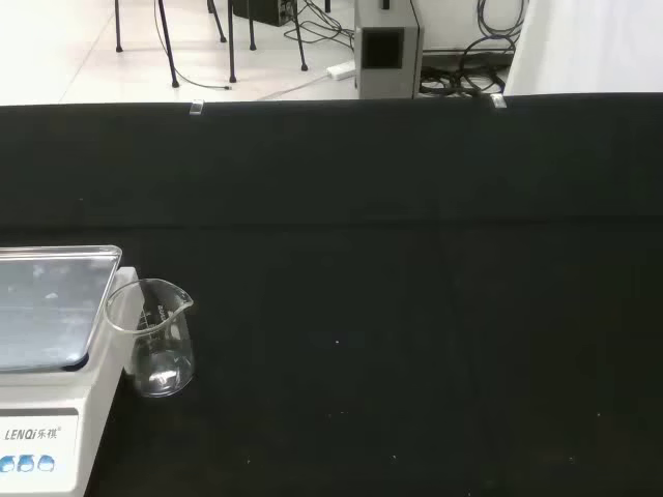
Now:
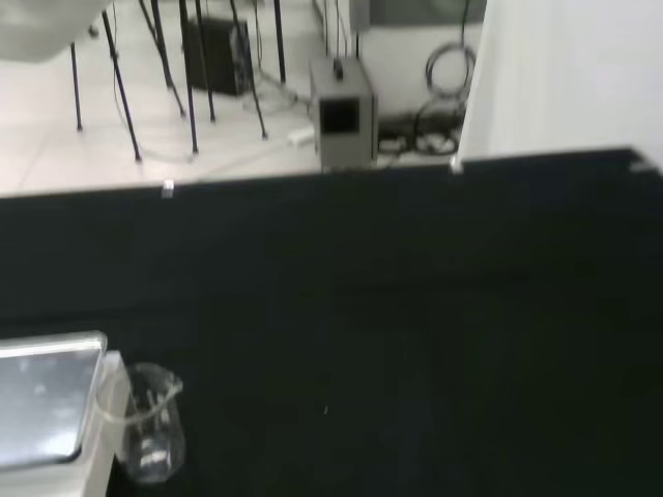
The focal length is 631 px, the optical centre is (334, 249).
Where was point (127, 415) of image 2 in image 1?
[138, 328]
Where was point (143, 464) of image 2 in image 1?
[151, 378]
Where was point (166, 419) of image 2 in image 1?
[176, 336]
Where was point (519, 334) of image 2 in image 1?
[547, 279]
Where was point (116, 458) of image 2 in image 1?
[124, 370]
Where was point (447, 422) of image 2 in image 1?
[461, 361]
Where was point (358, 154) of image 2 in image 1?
[399, 91]
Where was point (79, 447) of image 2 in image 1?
[86, 354]
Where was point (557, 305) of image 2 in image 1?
[591, 252]
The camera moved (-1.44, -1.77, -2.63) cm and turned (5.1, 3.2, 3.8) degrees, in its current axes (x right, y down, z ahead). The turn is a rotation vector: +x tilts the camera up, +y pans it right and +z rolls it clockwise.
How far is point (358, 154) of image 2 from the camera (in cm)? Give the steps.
Match in image 1: (399, 91)
Lens distortion: small
With the camera's turn undone = (399, 91) rotated by (-5.1, -3.2, -3.8) degrees = (354, 147)
Parallax in y = 147 - 154 = -7 px, too small to triangulate
Depth by eye ≈ 225.1 cm
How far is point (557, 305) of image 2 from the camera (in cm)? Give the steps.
Match in image 1: (591, 252)
Lens distortion: small
With the camera's turn undone = (591, 252) rotated by (-5.1, -3.2, -3.8) degrees = (553, 292)
Parallax in y = 292 - 305 = -13 px
Pixels from centre = 292 - 249 = 43 px
Depth = (focal length × move down - pixels from centre × move ahead) / parallax = (631 × (-1.77) - 43 × (-2.63)) / (-13) = (-1116.87 - (-113.09)) / (-13) = -1003.78 / (-13) = 77.2 cm
